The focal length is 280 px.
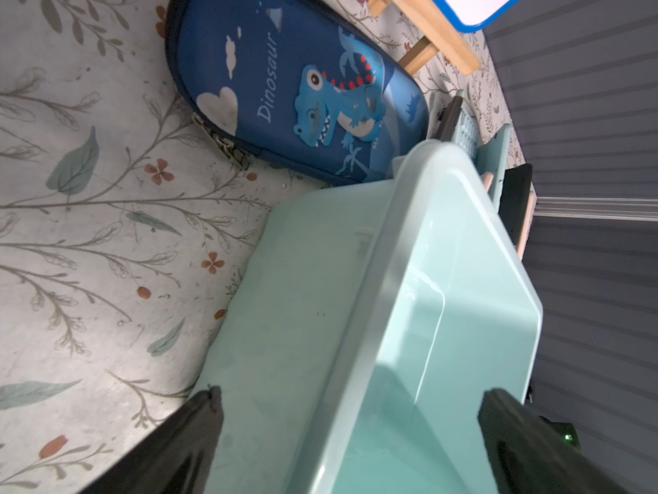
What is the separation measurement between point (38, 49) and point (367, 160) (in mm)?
196

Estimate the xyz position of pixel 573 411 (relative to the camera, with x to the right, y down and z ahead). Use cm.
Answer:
(56.7, 35.7, 60.5)

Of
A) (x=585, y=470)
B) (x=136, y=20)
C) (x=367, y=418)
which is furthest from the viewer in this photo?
(x=367, y=418)

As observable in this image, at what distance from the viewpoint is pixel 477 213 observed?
14.2 centimetres

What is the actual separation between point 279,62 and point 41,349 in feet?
0.645

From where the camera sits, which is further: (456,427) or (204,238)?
(456,427)

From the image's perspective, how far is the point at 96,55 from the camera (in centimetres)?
15.0

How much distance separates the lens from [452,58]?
217 mm

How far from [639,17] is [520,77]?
158 millimetres

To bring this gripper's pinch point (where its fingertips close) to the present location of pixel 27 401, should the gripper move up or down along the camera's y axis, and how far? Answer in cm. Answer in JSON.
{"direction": "down", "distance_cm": 2.3}

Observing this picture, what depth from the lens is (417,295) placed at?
0.356 metres

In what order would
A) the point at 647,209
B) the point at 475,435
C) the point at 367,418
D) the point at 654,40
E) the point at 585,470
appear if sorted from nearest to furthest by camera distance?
the point at 585,470 < the point at 475,435 < the point at 367,418 < the point at 654,40 < the point at 647,209

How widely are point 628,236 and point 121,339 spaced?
0.989m

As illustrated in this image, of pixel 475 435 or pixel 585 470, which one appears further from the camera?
pixel 475 435

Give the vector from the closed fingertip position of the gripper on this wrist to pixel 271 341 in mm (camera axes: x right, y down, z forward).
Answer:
(-36, -4, 53)

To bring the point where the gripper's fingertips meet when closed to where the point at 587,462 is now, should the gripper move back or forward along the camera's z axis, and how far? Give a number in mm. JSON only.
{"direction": "back", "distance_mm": 35}

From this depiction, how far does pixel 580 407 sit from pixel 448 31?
0.804 metres

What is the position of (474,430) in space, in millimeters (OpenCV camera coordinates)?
(152, 179, 279)

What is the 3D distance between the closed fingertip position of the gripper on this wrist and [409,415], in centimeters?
28.3

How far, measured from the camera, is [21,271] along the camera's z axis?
0.472ft

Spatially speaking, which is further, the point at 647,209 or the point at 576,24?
the point at 647,209

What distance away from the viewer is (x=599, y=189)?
25.84 inches

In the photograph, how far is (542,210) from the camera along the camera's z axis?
0.778 metres

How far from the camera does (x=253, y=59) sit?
6.53 inches

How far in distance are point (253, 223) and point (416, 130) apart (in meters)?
0.178

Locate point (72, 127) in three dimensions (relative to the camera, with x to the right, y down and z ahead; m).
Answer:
(-0.128, -0.056, 0.148)

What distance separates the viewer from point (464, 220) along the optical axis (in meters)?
0.156
